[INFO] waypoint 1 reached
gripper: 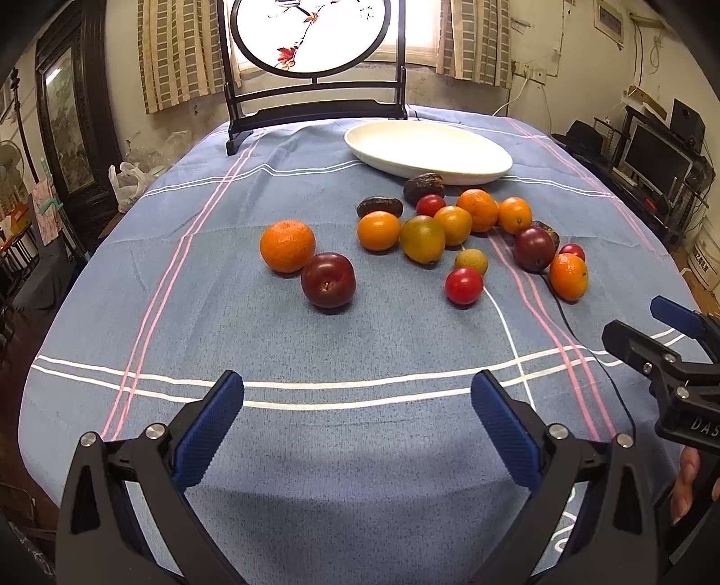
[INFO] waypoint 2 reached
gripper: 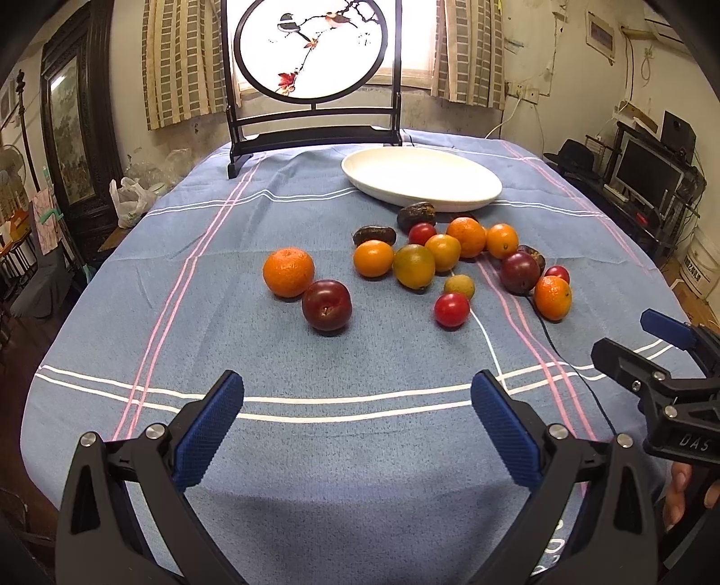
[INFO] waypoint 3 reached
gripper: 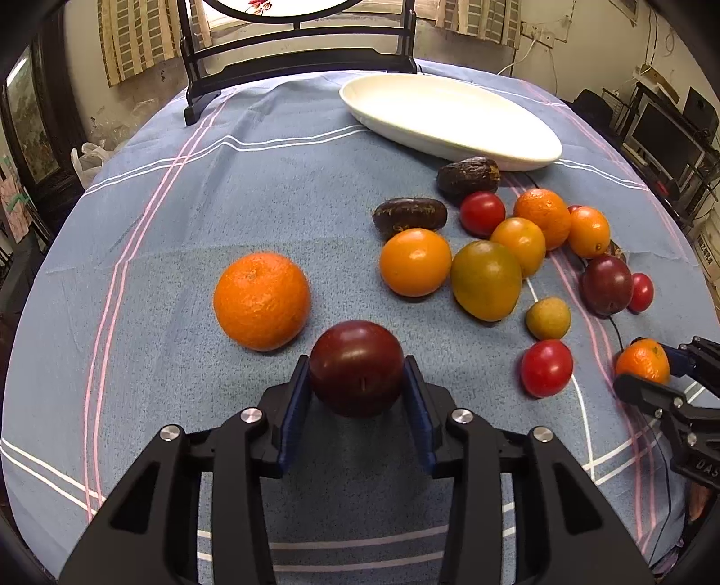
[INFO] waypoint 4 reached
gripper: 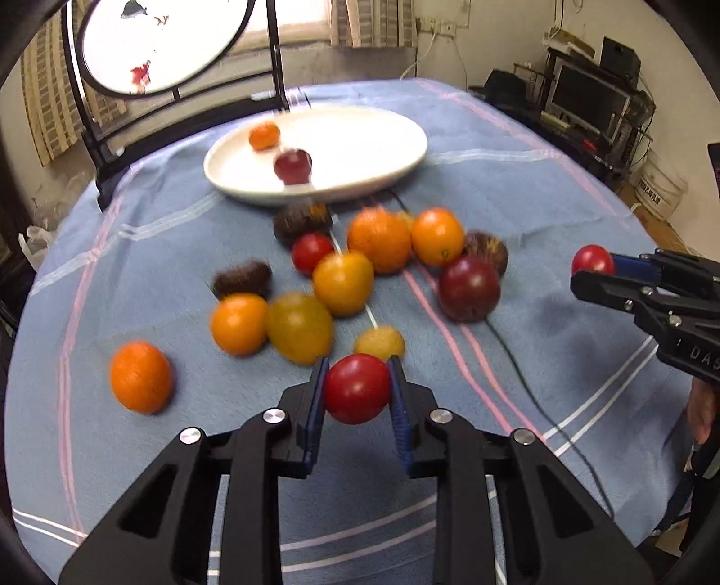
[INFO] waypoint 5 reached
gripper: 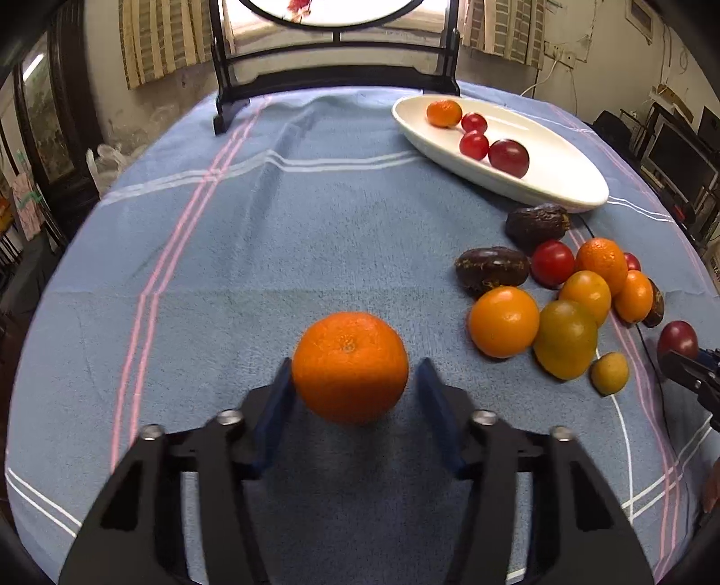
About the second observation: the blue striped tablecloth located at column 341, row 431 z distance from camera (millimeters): 158
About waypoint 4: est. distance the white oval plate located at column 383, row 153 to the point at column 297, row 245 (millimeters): 187
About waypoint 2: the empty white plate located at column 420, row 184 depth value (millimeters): 408
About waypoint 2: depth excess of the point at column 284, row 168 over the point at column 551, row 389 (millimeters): 294
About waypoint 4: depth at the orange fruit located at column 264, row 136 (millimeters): 294
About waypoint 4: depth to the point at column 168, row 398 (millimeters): 140
